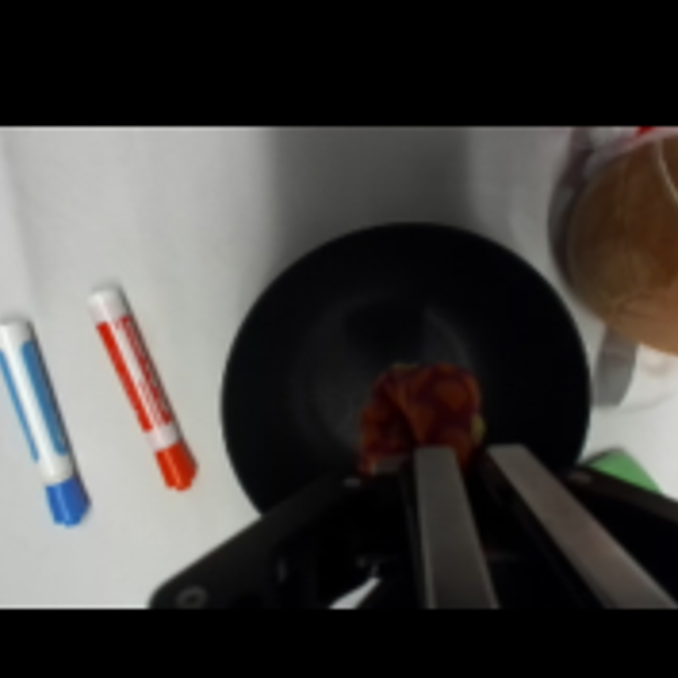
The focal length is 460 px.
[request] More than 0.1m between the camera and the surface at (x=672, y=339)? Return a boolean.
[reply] true
